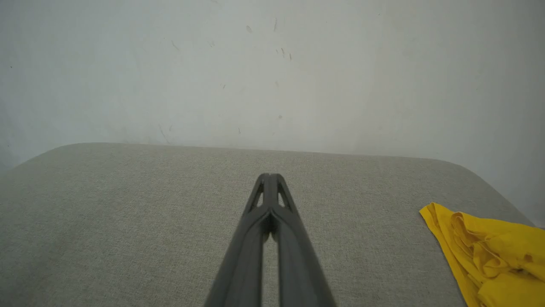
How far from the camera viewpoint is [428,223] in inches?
10.89

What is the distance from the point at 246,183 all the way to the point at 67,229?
10.17 inches

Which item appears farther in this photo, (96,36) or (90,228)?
(96,36)

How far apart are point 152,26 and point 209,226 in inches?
20.97

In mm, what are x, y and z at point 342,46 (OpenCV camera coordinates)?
(159, -236, 461)

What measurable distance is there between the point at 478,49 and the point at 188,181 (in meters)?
0.630

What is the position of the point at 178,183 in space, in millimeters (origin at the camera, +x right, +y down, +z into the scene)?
(-160, 54, 360)

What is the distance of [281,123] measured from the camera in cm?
57.9

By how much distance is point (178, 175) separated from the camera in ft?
1.273

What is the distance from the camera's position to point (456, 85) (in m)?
0.446

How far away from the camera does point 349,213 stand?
0.293 metres

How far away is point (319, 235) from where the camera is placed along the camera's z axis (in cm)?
26.2

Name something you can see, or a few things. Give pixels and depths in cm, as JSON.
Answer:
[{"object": "garment", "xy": [489, 251], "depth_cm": 20.6}]

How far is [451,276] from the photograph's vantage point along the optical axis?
8.47 inches

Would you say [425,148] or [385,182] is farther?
[425,148]

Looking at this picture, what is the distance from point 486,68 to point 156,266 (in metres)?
0.685

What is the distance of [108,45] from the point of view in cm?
56.7

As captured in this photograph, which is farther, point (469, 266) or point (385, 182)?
point (385, 182)
